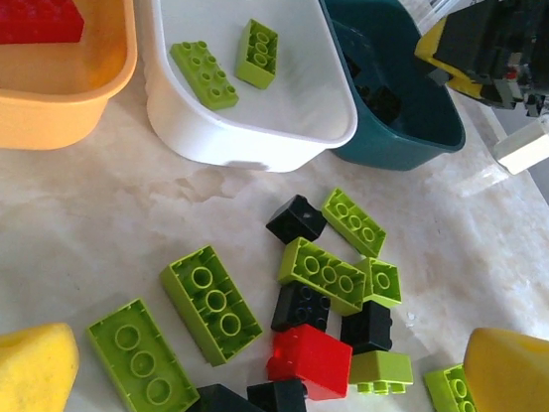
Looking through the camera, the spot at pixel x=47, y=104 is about 180 mm away.
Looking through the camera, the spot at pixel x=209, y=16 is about 372 mm away.
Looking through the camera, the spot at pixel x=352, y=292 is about 294 mm away.
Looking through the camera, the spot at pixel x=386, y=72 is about 498 mm away.
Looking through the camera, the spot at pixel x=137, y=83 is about 295 mm away.
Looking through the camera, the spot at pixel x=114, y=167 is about 255 mm away.
